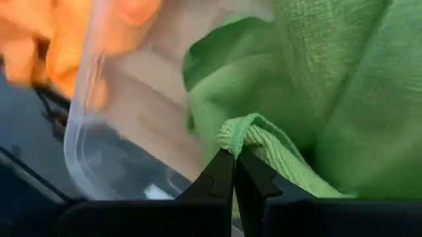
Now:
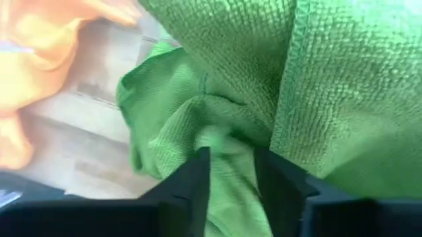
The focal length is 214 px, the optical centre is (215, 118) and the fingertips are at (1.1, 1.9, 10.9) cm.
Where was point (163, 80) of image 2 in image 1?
[226, 51]
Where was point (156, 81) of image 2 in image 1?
[219, 51]
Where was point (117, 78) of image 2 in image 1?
[186, 44]
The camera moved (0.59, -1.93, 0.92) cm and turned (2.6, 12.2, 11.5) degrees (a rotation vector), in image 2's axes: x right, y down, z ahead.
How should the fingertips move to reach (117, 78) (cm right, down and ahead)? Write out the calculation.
In image 1: (186, 44)
Lens distortion: small
Without the rotation = (186, 44) rotated by (-2.6, -12.2, -11.5) degrees = (124, 63)
Disparity in y = 63 - 78 = -15 px
Pixels from centre = 63 - 118 = -55 px
Depth = (focal length × move down - pixels from centre × move ahead) / disparity = (214 × (-1.93) - (-55) × 0.92) / (-15) = (-413.02 - (-50.6)) / (-15) = -362.42 / (-15) = 24.2 cm
Right of the camera = (x - centre x) × depth / focal length = (117 - 215) × 24.2 / 214 = -11.1 cm
Down from the camera = (y - centre y) × depth / focal length = (78 - 118) × 24.2 / 214 = -4.5 cm
From the fingertips = (right, down, depth) - fingertips = (-11.1, -4.5, 24.2) - (1.1, 1.9, 10.9) = (-12.2, -6.4, 13.3) cm
Is that point where the fingertips would close? no
